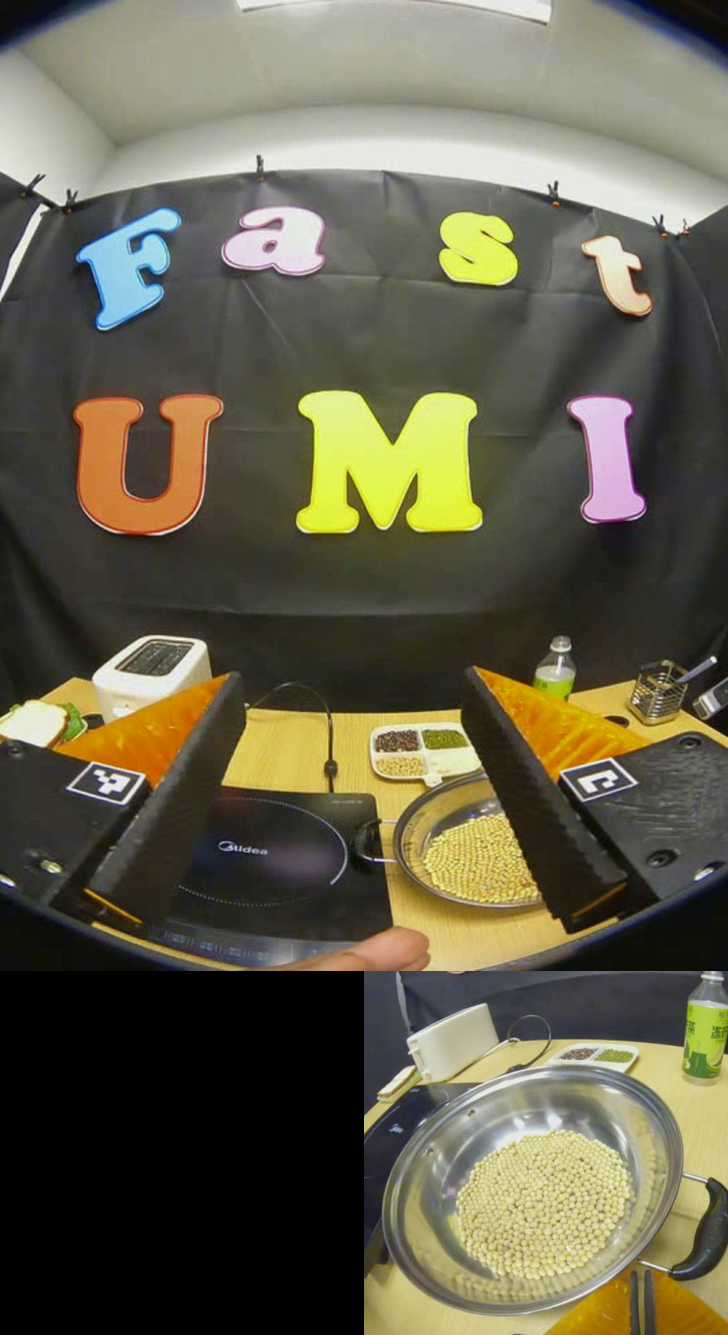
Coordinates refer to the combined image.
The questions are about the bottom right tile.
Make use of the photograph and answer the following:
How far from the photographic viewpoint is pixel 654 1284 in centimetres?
11.0

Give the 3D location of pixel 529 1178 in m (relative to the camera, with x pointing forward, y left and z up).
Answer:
(0.261, 0.017, -0.029)

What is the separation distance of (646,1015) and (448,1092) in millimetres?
495

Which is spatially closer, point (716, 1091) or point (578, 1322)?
point (578, 1322)

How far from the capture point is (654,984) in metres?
0.452

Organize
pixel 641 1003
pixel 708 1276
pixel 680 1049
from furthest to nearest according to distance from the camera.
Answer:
pixel 641 1003 > pixel 680 1049 > pixel 708 1276

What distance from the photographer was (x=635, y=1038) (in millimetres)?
592

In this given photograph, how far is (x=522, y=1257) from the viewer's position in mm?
204

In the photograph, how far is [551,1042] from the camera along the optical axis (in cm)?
61.2

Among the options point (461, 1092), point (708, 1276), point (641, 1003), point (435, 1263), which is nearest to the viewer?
point (708, 1276)

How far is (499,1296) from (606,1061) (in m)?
0.410

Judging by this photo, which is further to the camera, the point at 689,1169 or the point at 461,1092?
the point at 461,1092

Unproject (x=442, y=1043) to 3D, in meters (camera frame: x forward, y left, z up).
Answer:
(0.517, 0.266, 0.282)

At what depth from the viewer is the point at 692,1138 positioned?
0.258m

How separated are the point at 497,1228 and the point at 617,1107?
17.2cm

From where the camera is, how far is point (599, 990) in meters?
0.538

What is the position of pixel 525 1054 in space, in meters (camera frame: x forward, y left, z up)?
(0.581, 0.066, 0.263)

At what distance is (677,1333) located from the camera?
65 millimetres

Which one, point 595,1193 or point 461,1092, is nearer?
point 595,1193

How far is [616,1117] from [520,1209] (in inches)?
5.37

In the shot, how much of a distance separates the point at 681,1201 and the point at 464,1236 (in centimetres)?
21.3

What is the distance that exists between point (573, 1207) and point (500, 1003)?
79.8 cm

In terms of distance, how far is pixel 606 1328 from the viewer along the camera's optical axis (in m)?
0.079
